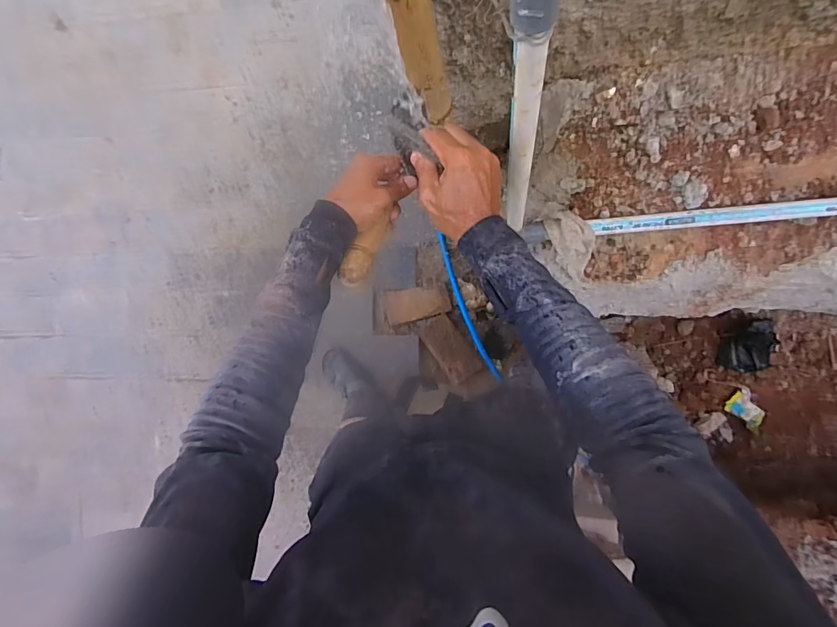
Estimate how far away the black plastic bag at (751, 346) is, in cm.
131.3
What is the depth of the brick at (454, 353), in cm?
139.1
